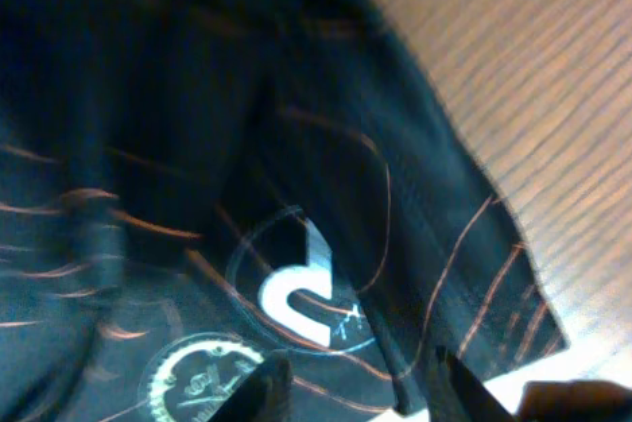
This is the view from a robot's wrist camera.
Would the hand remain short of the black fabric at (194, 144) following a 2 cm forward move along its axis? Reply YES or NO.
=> YES.
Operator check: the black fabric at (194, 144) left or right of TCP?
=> Left, judging by the image.
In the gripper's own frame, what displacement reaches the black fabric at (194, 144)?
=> The gripper should go 4.1 cm to the left, 4.4 cm up and 3.5 cm forward.
